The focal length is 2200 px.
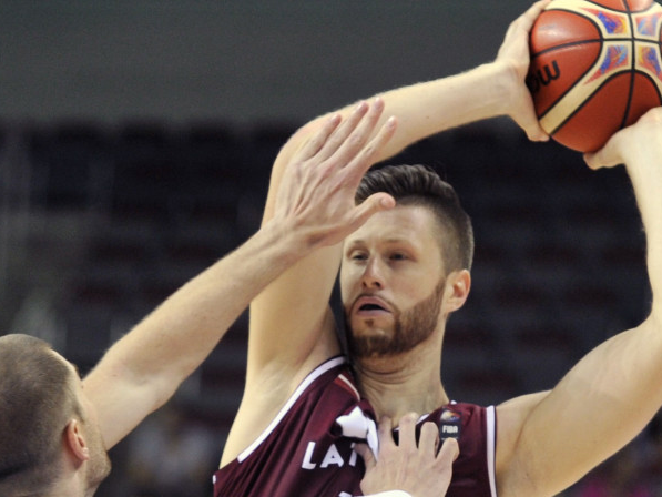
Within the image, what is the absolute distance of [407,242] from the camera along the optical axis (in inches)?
227

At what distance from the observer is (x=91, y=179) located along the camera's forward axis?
792 inches

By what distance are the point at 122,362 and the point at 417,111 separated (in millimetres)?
1000

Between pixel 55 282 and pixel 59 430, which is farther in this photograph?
pixel 55 282

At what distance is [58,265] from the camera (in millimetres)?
19573

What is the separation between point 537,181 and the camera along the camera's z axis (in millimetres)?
19985

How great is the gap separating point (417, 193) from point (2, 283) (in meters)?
11.9

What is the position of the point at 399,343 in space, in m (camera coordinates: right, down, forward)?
(0.18, 0.25, 5.78)

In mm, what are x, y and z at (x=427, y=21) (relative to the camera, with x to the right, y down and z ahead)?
(1011, -2377, 23128)

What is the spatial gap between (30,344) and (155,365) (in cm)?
95

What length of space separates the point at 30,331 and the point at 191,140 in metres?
5.31

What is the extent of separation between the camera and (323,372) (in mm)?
5715

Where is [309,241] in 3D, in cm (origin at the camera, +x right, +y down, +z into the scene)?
(-5, -2, 485)

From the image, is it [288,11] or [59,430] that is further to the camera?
[288,11]

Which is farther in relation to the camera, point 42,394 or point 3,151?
point 3,151

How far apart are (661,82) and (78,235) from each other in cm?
1454

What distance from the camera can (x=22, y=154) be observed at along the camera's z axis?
66.3 feet

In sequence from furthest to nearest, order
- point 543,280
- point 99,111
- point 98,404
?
point 99,111 > point 543,280 > point 98,404

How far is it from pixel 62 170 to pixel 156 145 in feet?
3.52

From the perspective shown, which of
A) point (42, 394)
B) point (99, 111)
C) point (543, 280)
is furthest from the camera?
point (99, 111)

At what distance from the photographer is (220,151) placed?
20.6 m

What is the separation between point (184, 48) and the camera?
2317 cm

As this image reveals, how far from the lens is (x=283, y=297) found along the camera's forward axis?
554cm
